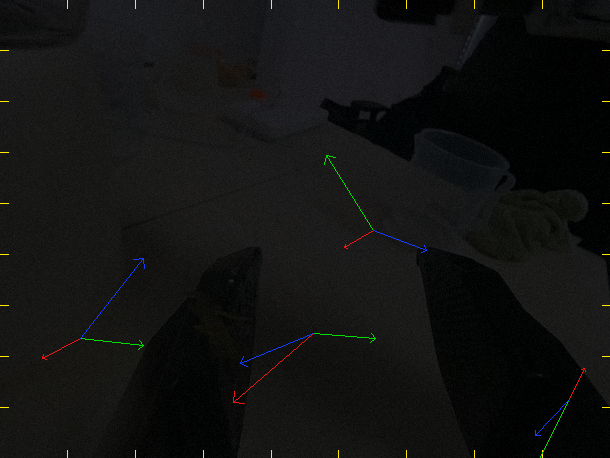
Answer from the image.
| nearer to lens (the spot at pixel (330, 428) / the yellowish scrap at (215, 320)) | The yellowish scrap at (215, 320) |
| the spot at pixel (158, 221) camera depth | 30.5 centimetres |
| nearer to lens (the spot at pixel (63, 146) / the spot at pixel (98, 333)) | The spot at pixel (63, 146) |
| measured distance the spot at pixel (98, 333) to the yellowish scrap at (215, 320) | 17.0 centimetres |
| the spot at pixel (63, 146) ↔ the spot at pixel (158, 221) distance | 16.5 centimetres |
